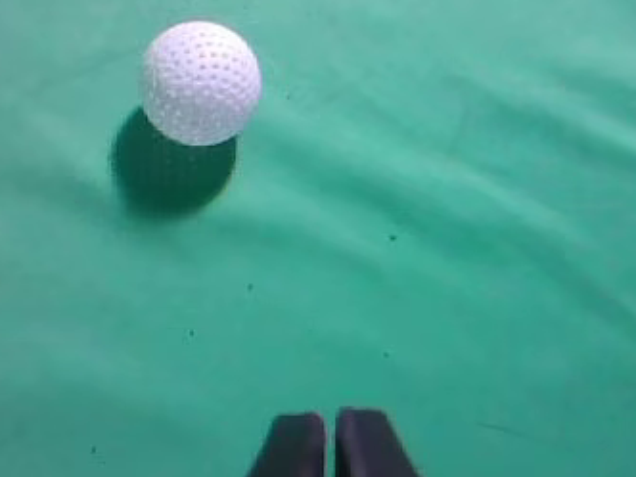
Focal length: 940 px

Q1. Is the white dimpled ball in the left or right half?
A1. left

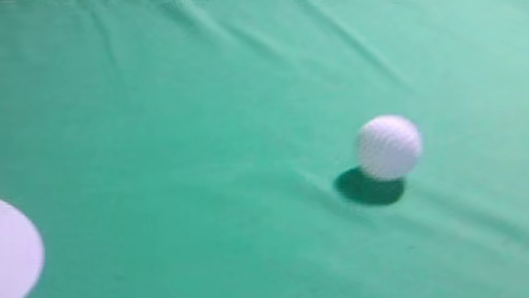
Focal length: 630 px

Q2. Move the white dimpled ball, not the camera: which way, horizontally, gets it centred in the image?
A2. left

